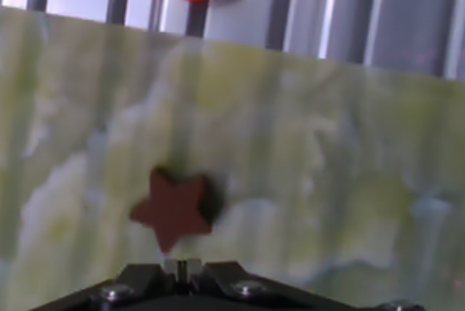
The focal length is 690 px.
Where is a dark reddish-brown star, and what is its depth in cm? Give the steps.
Pixel: (169, 212)
Endpoints: (167, 176), (172, 249)
Size in pixels = √((172 − 167)² + (249 − 176)²) = 73 px
Real size ≈ 3.5 cm
Distance = focal length × real size / size in pixels = 690 × 3.5 / 73 = 33.1 cm
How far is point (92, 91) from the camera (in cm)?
34.0
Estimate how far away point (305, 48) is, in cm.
33.7
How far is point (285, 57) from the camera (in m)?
0.335
